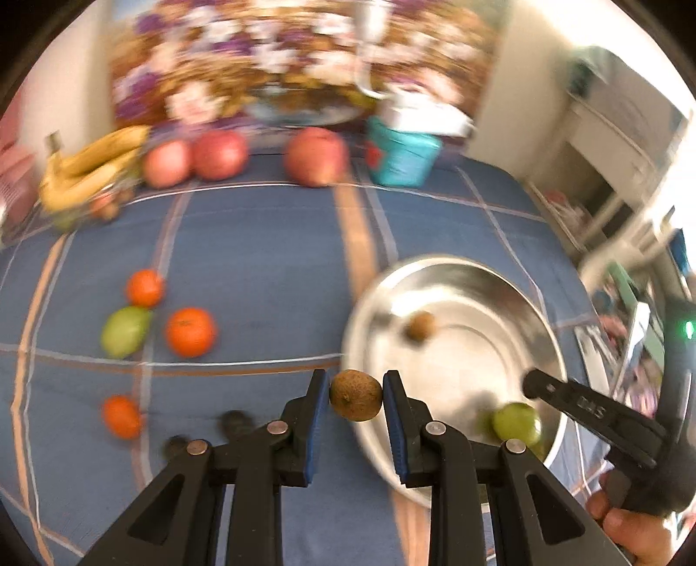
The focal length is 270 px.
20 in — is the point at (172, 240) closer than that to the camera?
yes
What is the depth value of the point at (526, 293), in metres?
Maybe 0.284 m.
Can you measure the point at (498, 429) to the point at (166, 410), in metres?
0.275 m
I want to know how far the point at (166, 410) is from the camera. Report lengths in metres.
About 0.162 m.
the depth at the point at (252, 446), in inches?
2.6 in from the camera.
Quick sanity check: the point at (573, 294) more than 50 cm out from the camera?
no
